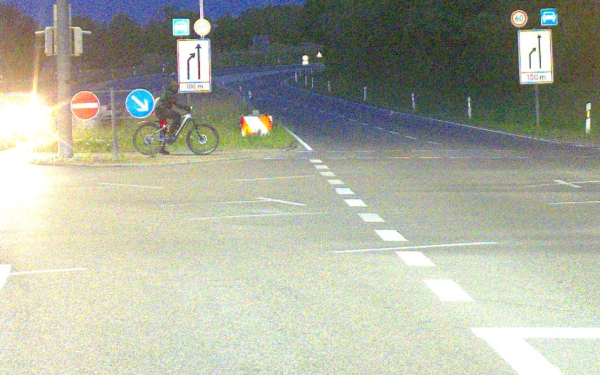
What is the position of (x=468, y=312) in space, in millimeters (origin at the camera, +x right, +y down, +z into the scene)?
(1176, 867, 13585)

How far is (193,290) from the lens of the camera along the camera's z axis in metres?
15.0

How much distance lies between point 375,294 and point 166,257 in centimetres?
367

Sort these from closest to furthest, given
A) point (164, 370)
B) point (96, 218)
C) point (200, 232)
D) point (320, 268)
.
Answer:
1. point (164, 370)
2. point (320, 268)
3. point (200, 232)
4. point (96, 218)

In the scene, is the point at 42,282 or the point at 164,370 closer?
the point at 164,370

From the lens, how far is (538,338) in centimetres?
1215

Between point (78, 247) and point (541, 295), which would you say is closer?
point (541, 295)

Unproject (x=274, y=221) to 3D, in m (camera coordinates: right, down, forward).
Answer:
(-0.30, 0.41, 22.89)

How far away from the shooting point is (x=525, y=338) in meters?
12.1

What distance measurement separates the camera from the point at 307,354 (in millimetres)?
11341

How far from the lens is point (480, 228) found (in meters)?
22.0

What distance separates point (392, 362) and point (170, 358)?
1266 millimetres

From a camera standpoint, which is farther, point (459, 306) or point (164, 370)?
point (459, 306)

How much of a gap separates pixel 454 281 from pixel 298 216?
8.27 metres

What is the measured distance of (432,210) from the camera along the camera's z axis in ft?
82.3

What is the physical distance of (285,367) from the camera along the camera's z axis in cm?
1081

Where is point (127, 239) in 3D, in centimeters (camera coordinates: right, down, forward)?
(-180, 54, 2015)

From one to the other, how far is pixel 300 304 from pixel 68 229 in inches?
320

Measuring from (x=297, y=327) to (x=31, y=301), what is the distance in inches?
95.5

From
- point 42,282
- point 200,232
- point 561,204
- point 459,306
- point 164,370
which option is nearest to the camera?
point 164,370

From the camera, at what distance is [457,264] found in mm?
17466

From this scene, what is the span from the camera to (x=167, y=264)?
682 inches

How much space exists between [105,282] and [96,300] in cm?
152
